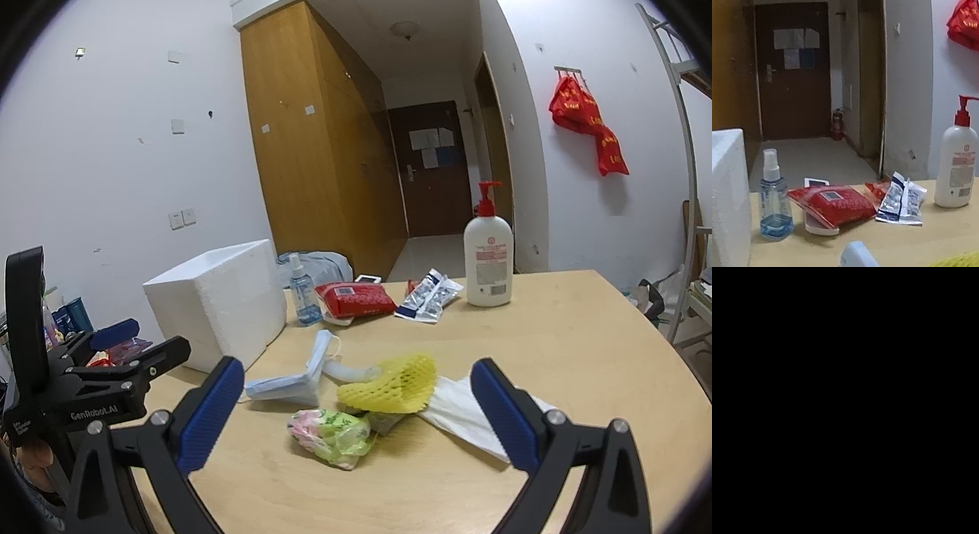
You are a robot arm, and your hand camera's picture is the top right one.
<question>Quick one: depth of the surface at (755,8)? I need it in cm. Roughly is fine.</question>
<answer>373 cm.</answer>
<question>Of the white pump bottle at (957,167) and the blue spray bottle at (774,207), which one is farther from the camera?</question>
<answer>The white pump bottle.</answer>
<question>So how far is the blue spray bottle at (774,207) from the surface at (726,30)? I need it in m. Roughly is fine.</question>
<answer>1.89 m.</answer>
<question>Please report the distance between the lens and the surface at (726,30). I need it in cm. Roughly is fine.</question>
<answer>187 cm.</answer>
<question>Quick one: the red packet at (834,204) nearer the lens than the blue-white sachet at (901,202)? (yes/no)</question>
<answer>Yes.</answer>
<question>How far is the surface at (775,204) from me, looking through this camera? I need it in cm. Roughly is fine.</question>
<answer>38 cm.</answer>
